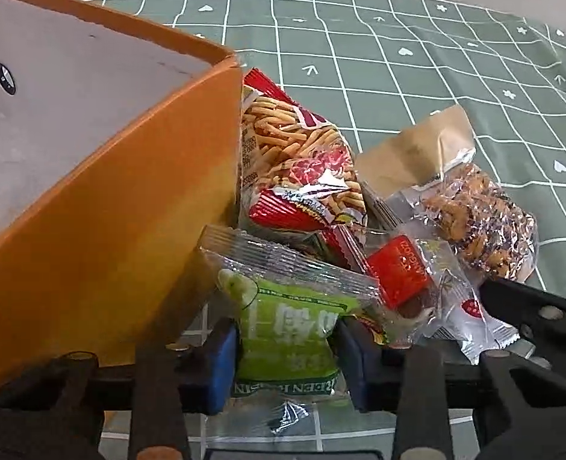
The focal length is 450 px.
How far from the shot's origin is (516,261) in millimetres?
209

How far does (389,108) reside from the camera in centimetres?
31.9

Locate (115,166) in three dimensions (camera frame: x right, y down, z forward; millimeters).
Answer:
(-41, -15, 103)

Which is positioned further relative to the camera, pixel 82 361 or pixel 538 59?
pixel 538 59

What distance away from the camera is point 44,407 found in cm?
8.0

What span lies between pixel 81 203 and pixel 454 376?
0.093 metres

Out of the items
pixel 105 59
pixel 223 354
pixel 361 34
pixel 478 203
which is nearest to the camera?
pixel 223 354

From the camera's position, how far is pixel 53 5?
16.1 cm

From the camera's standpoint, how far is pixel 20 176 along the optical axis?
0.235m

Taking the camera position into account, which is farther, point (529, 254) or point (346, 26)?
point (346, 26)

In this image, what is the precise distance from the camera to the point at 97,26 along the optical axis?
156 millimetres

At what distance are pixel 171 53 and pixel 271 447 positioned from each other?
15.3 cm

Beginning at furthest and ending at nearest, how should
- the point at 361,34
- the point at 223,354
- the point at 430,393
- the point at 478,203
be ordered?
the point at 361,34 → the point at 478,203 → the point at 223,354 → the point at 430,393

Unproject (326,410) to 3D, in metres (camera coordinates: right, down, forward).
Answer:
(0.018, 0.076, 0.178)

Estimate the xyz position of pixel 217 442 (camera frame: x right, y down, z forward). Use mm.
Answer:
(-27, 85, 165)

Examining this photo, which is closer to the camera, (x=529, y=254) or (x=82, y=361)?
(x=82, y=361)

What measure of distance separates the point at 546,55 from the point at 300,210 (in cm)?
42.6

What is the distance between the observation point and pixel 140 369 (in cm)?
9.0

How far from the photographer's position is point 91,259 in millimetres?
110

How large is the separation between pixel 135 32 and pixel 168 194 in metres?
0.066

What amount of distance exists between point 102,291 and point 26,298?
30 mm

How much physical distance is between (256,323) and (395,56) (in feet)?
1.041

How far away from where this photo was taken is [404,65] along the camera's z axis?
0.365m
